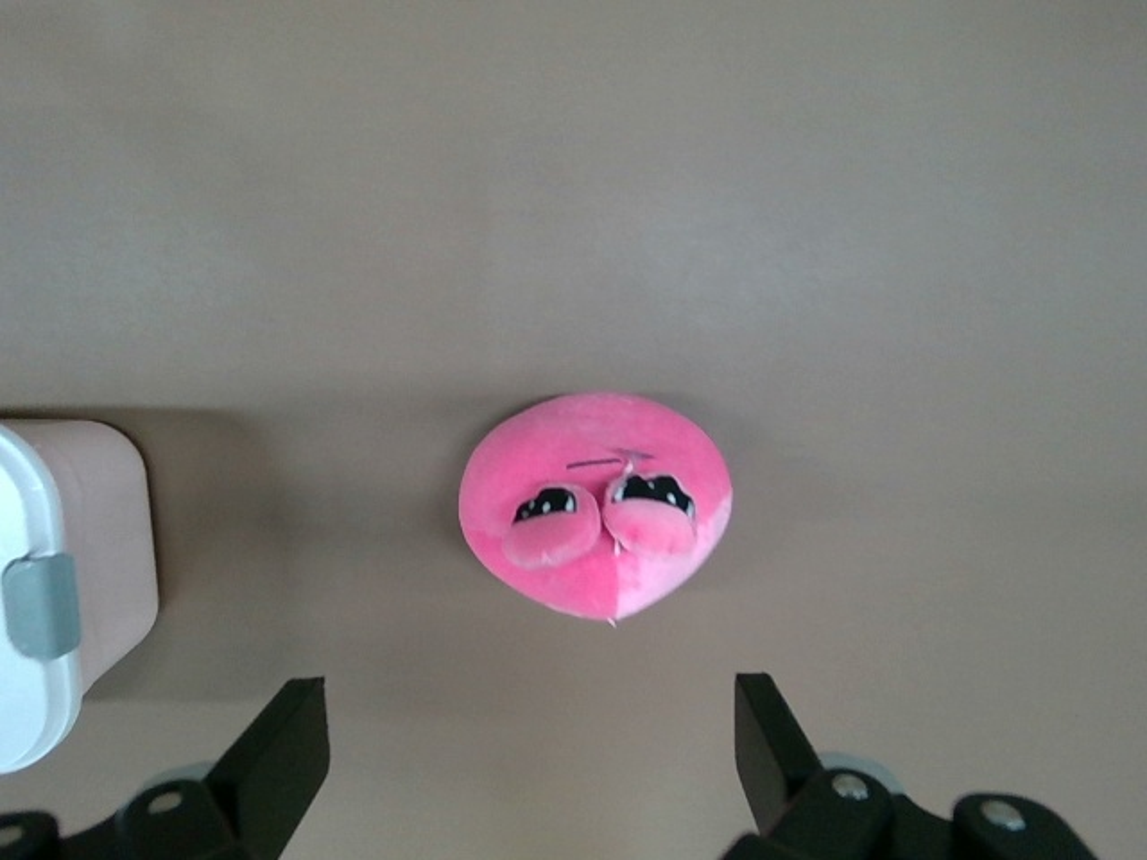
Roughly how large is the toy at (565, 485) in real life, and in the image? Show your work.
True size: about 17.2 cm
Edges: (481, 444), (706, 556)
Size in the image = sqrt((706 - 481)^2 + (556 - 444)^2) = 251 px
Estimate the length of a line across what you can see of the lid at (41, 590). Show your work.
True size: about 19.5 cm
Edges: (41, 459), (41, 756)
Size in the image = 756 - 459 = 297 px
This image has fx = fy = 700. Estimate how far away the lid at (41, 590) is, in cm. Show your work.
Distance from the camera = focal length * true size / size in the image = 700 * 19.5 / 297 = 46.0 cm
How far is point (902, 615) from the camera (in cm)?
57.3
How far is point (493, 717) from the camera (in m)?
0.596
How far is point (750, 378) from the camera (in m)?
0.545
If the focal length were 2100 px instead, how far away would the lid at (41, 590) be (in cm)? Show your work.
Distance from the camera = focal length * true size / size in the image = 2100 * 19.5 / 297 = 137.9 cm
